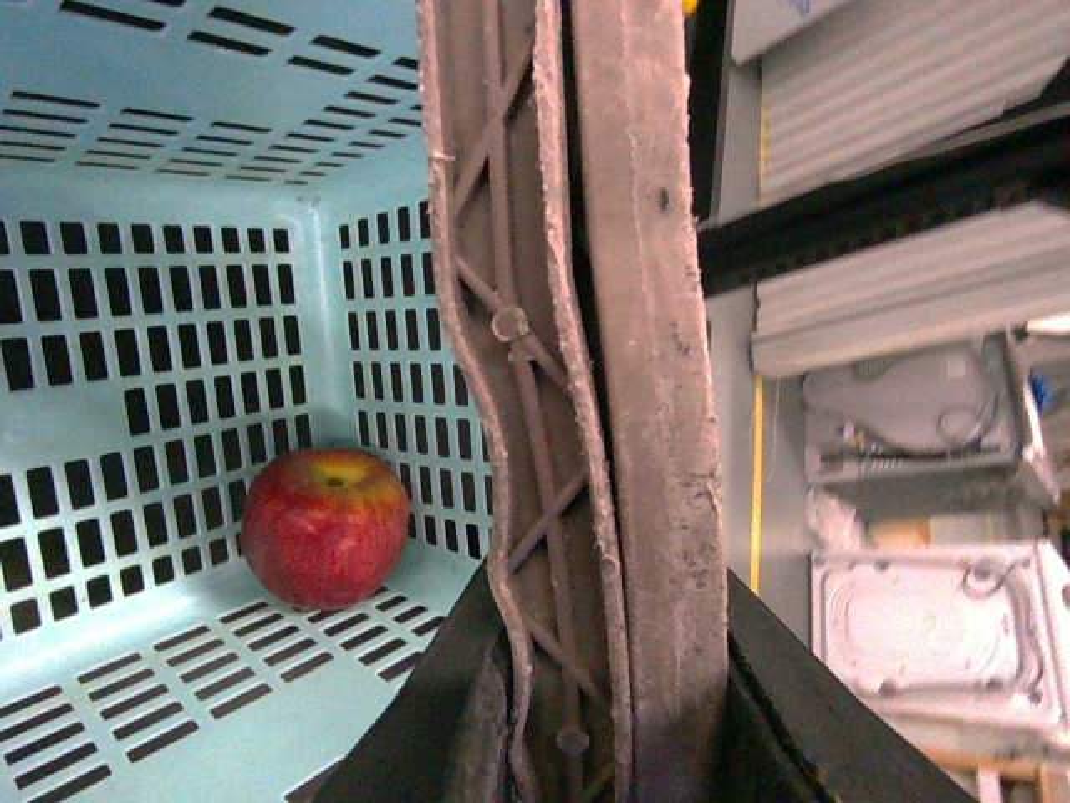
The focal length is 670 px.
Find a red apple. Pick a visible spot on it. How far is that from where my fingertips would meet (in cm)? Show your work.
Where the fingertips would meet: at (592, 550), depth ~ 10.2 cm
Red apple: at (328, 529), depth ~ 29.3 cm
Ahead = object depth - fingertip depth = 29.3 - 10.2 = 19.1 cm
Right of the fingertips ~ -9.9 cm
Down from the fingertips ~ 3.1 cm
Total distance = sqrt(ahead**2 + right**2 + down**2) = sqrt(19.1**2 + (-9.9)**2 + 3.1**2) = 21.7 cm
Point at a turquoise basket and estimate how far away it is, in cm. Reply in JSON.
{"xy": [149, 335], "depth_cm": 30.1}
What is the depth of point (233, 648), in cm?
28.7
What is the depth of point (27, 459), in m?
0.269
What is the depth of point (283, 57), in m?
0.206
